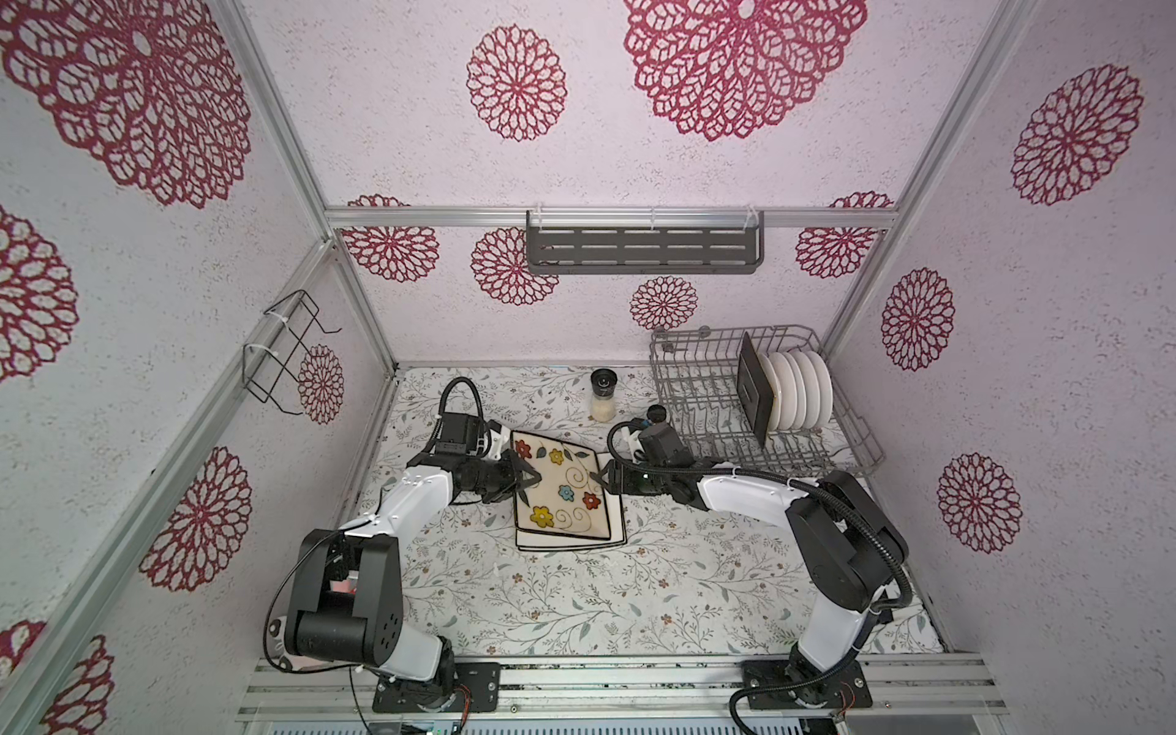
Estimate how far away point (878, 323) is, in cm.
105.3
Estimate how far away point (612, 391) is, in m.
1.048
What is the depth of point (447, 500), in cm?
63.6
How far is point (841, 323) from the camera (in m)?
1.149
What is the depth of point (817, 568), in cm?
51.2
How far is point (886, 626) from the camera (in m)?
0.815
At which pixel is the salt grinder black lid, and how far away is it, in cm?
(604, 381), 104.2 cm
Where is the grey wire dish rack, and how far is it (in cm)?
(695, 367), 123.4 cm
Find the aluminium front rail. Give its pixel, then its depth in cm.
(964, 684), 76.6 cm
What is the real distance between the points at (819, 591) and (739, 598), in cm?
34.9
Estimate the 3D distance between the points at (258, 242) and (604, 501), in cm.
77.9
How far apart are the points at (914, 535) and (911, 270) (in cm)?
54.8
